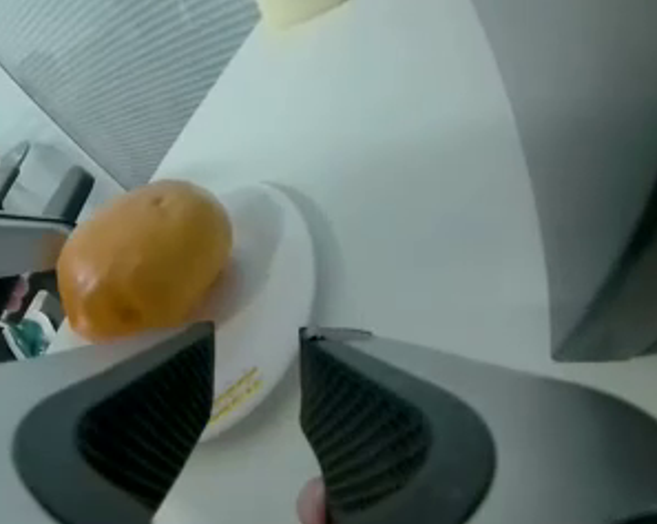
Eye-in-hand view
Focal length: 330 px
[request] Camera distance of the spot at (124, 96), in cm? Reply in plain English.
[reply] In camera coordinates, the spot at (124, 96) has a depth of 70.5 centimeters.
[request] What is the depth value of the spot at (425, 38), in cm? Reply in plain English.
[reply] The distance between the lens and the spot at (425, 38) is 21.9 centimeters.
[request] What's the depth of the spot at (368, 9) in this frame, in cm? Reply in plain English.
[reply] Relative to the camera, the spot at (368, 9) sits at a depth of 28.2 centimeters.
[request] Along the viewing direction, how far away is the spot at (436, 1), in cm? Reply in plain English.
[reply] The spot at (436, 1) has a depth from the camera of 24.1 centimeters.
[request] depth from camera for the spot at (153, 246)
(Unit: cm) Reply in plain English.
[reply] Looking through the camera, the spot at (153, 246) is about 11.9 centimeters away.
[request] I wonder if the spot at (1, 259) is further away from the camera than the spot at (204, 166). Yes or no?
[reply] no
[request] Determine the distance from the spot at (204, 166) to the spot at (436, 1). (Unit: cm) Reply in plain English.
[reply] distance from the spot at (204, 166) to the spot at (436, 1) is roughly 25.8 centimeters
